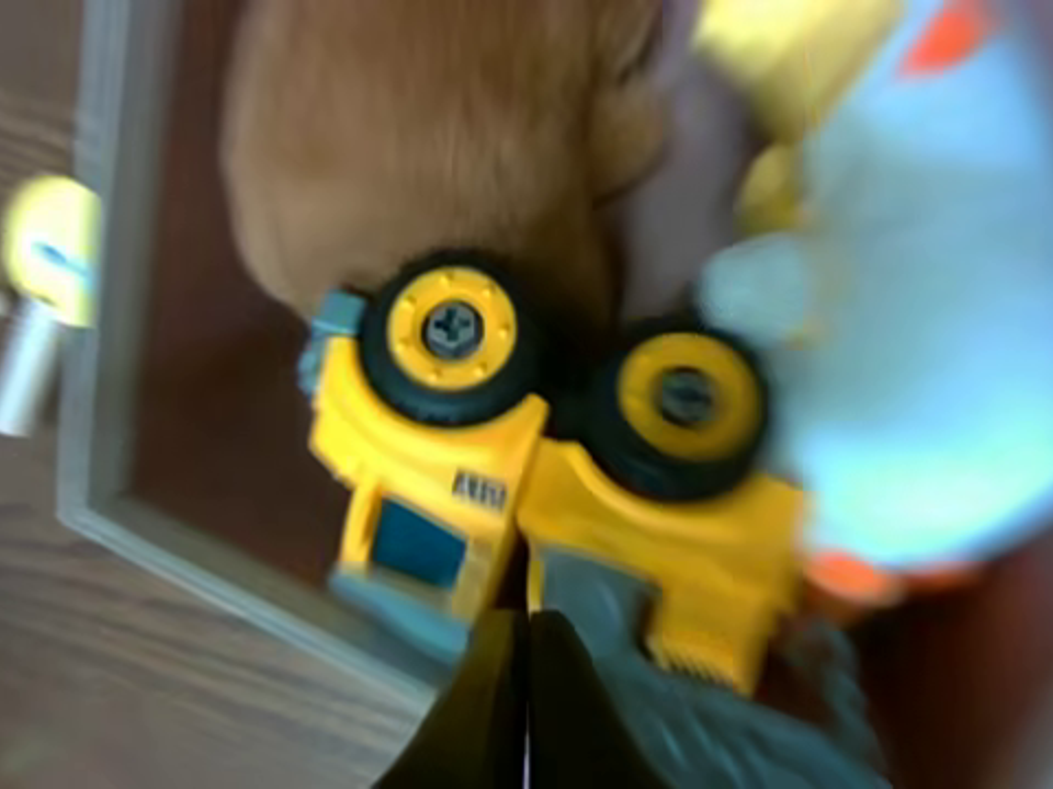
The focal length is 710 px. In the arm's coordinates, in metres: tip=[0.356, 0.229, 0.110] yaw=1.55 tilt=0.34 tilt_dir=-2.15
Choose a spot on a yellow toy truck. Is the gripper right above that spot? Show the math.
Yellow toy truck: pixel (626, 489)
Going straight down, the gripper lands at: (564, 555)
Offset right in the image ≈ 0.009 m
Offset up in the image ≈ 0.011 m
Image right, in the arm's axes = (cos(yaw), sin(yaw)) = (cos(1.55), sin(1.55)) = (0.021, 1.000)
Image up, in the arm's axes = (-sin(yaw), cos(yaw)) = (-1.000, 0.021)
Move = offset right × image right + offset up × image up = 0.009 × (0.021, 1.000) + 0.011 × (-1.000, 0.021) = (-0.011, 0.009) m
New position = tip + move = (0.356, 0.229) + (-0.011, 0.009) = (0.345, 0.238) m
Length of the move = √((-0.011)² + 0.009²) = 0.014 m
Lined up (within 0.02 m)? 0.014 < 0.02, so yes
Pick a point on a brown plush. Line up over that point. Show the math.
Brown plush: pixel (442, 121)
Going straight down, the gripper lands at: (564, 555)
Offset right in the image ≈ -0.032 m
Offset up in the image ≈ 0.073 m
Image right, in the arm's axes = (cos(yaw), sin(yaw)) = (cos(1.55), sin(1.55)) = (0.021, 1.000)
Image up, in the arm's axes = (-sin(yaw), cos(yaw)) = (-1.000, 0.021)
Move = offset right × image right + offset up × image up = -0.032 × (0.021, 1.000) + 0.073 × (-1.000, 0.021) = (-0.074, -0.030) m
New position = tip + move = (0.356, 0.229) + (-0.074, -0.030) = (0.282, 0.199) m
Length of the move = √((-0.074)² + (-0.030)²) = 0.080 m
Lined up before moving (within 0.02 m)? 0.080 ≥ 0.02, so no
